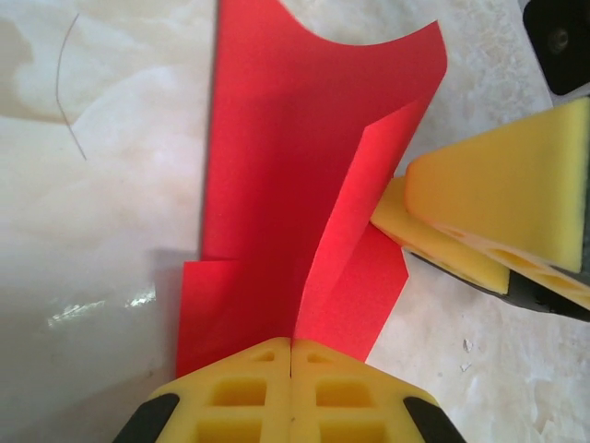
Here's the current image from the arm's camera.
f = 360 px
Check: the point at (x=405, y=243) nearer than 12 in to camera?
yep
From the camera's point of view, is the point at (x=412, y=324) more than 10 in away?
nope
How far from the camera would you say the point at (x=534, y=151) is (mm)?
62
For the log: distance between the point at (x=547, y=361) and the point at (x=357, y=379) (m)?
0.248
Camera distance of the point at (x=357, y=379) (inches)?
2.8
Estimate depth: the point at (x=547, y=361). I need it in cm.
24.5
